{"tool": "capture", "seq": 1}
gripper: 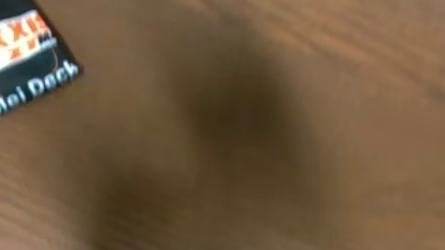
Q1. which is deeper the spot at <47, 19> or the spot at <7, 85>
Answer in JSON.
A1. {"value": "spot at <47, 19>"}

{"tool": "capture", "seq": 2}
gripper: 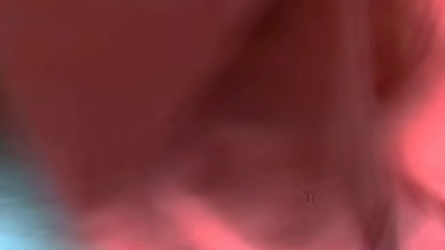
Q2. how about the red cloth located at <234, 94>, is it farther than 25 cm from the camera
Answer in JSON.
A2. {"value": false}

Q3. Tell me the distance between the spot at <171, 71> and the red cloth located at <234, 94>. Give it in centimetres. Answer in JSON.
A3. {"value_cm": 1.8}

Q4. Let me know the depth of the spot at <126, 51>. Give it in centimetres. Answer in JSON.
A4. {"value_cm": 9.4}

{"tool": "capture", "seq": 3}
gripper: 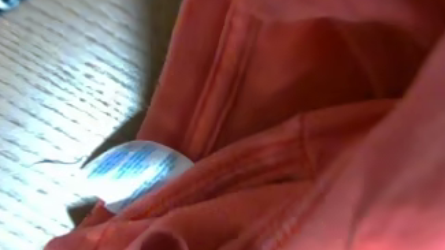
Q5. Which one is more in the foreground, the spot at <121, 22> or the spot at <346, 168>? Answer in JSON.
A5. {"value": "spot at <346, 168>"}

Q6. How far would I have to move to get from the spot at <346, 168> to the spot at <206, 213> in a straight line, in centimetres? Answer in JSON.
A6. {"value_cm": 3.9}

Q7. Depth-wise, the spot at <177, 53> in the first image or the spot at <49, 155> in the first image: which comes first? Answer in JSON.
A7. {"value": "spot at <49, 155> in the first image"}

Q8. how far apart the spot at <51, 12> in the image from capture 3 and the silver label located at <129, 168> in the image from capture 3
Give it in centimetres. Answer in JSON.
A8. {"value_cm": 5.5}

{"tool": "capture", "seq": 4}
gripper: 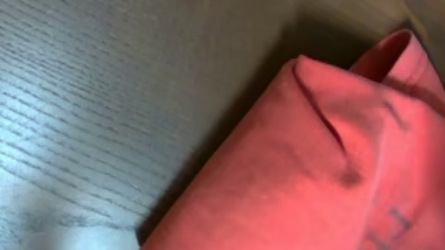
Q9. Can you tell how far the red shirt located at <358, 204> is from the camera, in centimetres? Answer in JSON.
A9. {"value_cm": 23.6}

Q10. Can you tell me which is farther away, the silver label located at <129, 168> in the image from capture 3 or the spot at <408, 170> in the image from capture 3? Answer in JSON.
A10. {"value": "silver label located at <129, 168> in the image from capture 3"}

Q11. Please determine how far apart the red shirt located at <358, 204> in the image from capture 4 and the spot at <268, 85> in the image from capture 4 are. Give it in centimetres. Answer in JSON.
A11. {"value_cm": 8.2}

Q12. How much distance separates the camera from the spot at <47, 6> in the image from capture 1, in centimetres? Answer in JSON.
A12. {"value_cm": 29.5}

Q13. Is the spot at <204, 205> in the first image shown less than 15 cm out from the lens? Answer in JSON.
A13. {"value": false}

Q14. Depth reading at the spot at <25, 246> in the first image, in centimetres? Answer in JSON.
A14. {"value_cm": 23.9}

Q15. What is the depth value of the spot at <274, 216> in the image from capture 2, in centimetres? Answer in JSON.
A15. {"value_cm": 12.3}

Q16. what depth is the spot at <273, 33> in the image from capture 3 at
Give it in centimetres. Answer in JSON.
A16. {"value_cm": 13.7}

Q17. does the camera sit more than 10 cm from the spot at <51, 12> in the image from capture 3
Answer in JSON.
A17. {"value": true}

